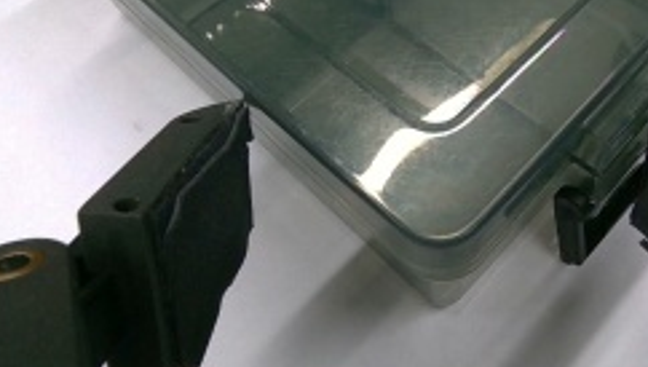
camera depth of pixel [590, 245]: 0.105m.
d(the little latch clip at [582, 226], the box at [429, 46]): 0.039m.
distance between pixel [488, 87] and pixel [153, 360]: 0.055m.
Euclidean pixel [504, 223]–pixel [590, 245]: 0.040m.
